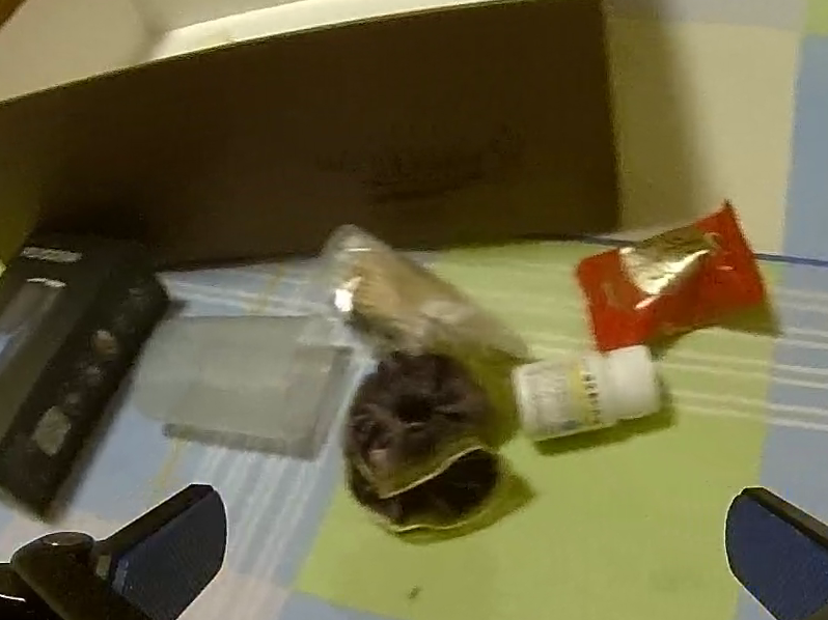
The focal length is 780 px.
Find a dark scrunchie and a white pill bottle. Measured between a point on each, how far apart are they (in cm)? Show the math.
Dark scrunchie: at (421, 441), depth ~ 24.5 cm
White pill bottle: at (586, 390), depth ~ 25.7 cm
Gap in the image plane ~ 5.6 cm
Depth gap = 25.7 - 24.5 = 1.2 cm
Straight-line distance = sqrt(gap in the image plane**2 + depth gap**2) = sqrt(5.6**2 + 1.2**2) = 5.7 cm
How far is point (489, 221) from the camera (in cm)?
32.9
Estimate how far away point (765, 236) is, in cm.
31.2
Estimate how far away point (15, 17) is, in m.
0.386
